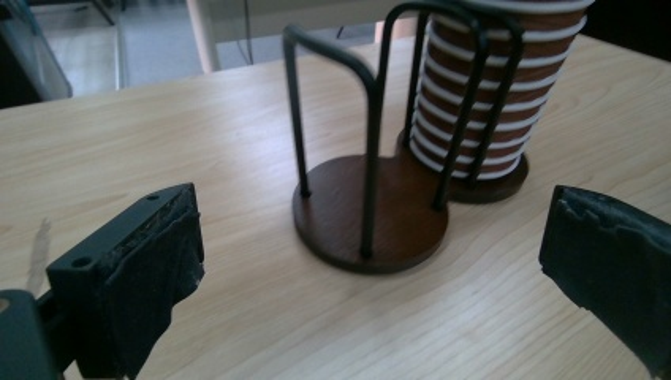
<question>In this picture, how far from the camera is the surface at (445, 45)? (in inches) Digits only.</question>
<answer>8.1</answer>
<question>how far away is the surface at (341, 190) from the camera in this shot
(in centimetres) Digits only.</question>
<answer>24.7</answer>
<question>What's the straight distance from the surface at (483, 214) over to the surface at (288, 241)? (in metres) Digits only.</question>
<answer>0.140</answer>
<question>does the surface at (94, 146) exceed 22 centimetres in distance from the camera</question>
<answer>Yes</answer>
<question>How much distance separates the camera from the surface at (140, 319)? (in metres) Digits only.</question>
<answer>0.067</answer>
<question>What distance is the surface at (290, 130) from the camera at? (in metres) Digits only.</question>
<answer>0.328</answer>
